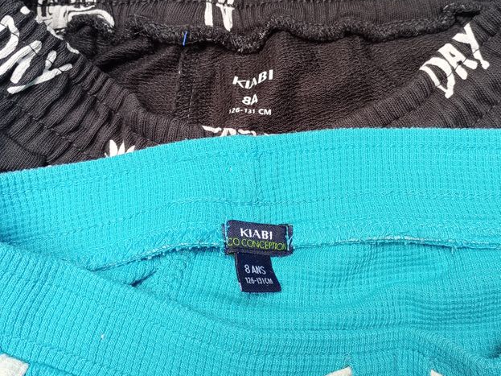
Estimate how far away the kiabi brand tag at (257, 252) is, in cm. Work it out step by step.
Endpoints: (257, 222), (257, 293)
True span ≈ 3.2 cm
Span in the image = 293 - 222 = 71 px
Focal length ≈ 610 px
Depth = focal length · true span / span in the image = 610 · 3.2 / 71 = 27.5 cm
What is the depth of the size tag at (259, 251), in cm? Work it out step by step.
Endpoints: (256, 222), (256, 293)
True span ≈ 3.2 cm
Span in the image = 293 - 222 = 71 px
Depth = focal length · true span / span in the image = 610 · 3.2 / 71 = 27.5 cm
